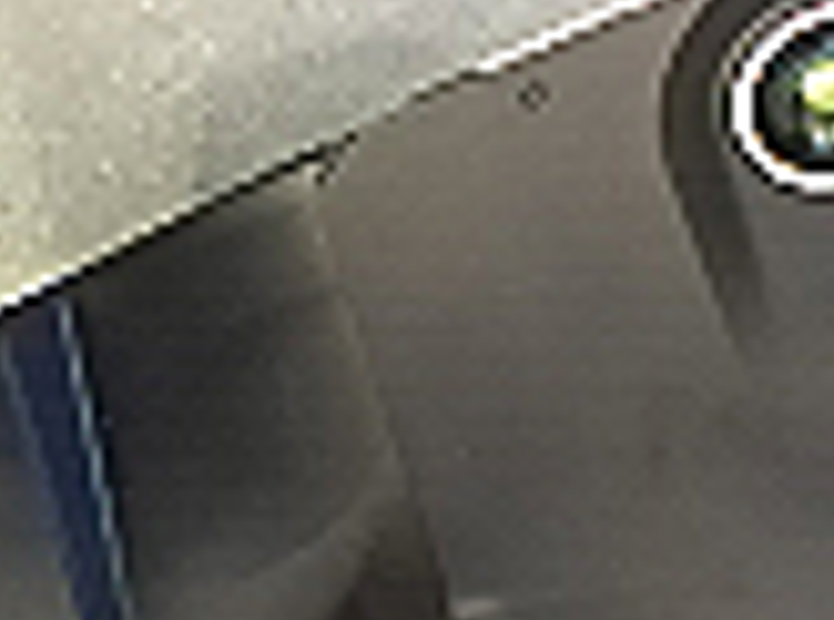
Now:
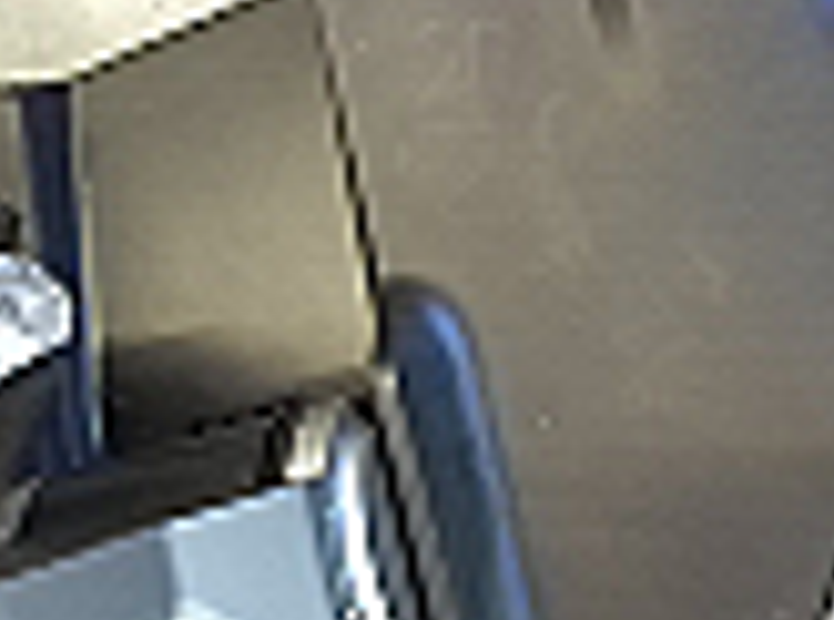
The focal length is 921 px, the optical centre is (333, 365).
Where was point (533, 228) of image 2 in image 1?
[653, 568]
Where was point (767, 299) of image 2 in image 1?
out of view
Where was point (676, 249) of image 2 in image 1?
out of view
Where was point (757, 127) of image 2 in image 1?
out of view
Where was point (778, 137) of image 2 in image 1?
out of view
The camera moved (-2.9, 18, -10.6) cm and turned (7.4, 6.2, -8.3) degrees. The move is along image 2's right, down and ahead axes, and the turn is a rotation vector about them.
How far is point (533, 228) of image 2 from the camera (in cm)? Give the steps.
Same point in image 1: (653, 568)
Lens distortion: small
Corrected for the turn = (653, 568) rotated by (-7.4, -6.2, 8.3) degrees = (514, 727)
Disparity in y = 727 − 228 = 499 px
Pixels from centre = 727 − 365 = 362 px
Depth = (focal length × move down − pixels from centre × move ahead) ÷ disparity = (921 × 18 − 362 × (-10.6)) ÷ 499 = (16578 − (-3837.2)) ÷ 499 = 20415.2 ÷ 499 = 40.9 cm
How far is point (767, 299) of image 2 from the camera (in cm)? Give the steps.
Same point in image 1: out of view, so can't triangulate
Depth ≈ 37.3 cm
